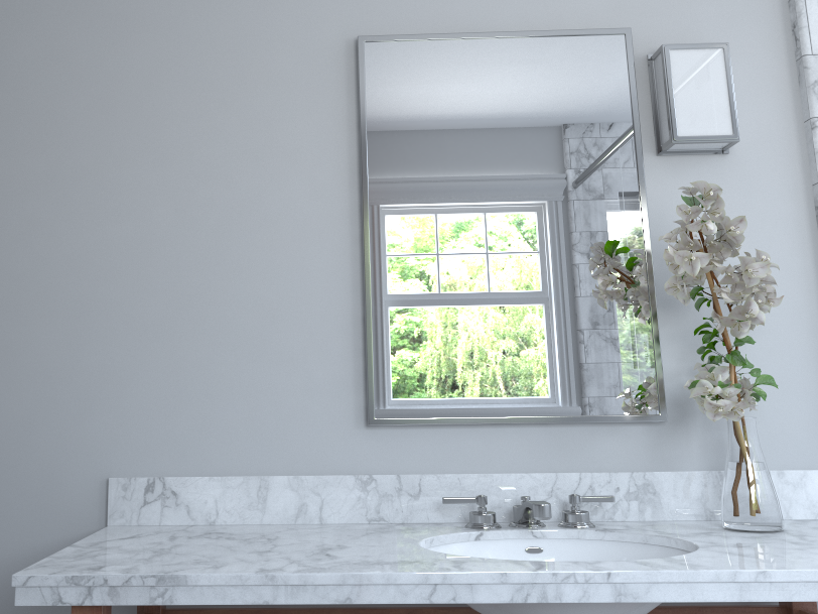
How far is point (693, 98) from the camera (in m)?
2.161
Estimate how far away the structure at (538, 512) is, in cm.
198.5
